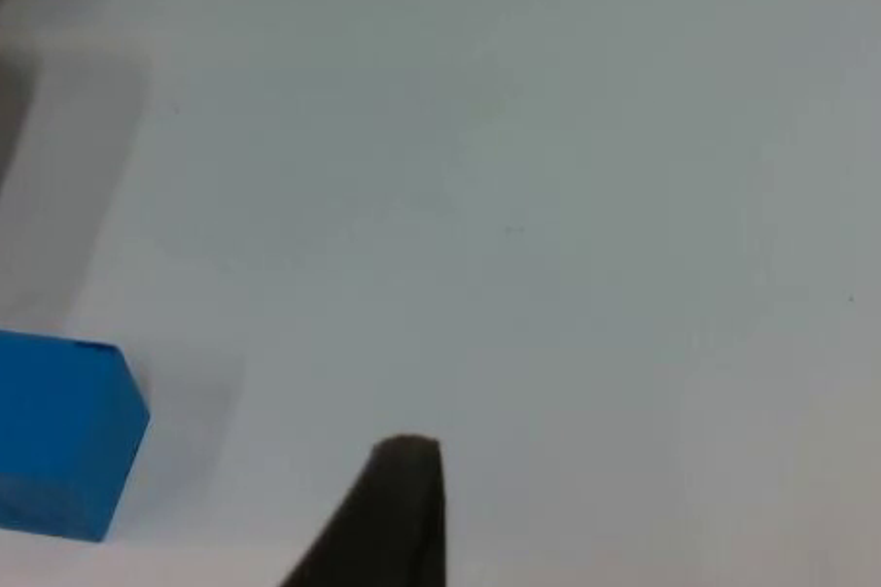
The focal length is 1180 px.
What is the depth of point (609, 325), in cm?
45.7
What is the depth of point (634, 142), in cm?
51.8
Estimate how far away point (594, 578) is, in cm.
39.4
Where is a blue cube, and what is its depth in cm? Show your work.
Location: (41, 422)
Opposite edges: (0, 526), (71, 341)
Apparent span = √((71 − 0)² + (526 − 341)²) = 198 px
Physical span ≈ 6.7 cm
Depth = focal length × physical span / apparent span = 1180 × 6.7 / 198 = 39.9 cm
